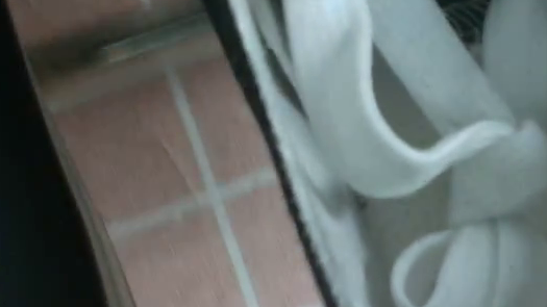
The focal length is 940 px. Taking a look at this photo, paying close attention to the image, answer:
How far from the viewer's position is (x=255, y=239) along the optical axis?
265 millimetres

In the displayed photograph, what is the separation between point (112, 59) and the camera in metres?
0.28

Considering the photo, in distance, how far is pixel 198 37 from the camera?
283 mm

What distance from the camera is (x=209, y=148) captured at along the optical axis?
0.896ft

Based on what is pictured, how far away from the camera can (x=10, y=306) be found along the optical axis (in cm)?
11.4

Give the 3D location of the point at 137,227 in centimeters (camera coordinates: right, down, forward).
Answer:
(-3.8, 2.1, 26.9)

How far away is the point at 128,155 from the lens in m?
0.28

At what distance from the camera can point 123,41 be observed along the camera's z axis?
0.28m

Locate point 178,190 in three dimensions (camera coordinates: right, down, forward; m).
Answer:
(-0.027, 0.011, 0.271)

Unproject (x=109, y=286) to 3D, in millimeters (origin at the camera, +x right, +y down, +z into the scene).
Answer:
(-25, 20, 147)

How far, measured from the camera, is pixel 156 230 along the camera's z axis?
0.27 metres

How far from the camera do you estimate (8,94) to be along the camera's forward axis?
0.13m
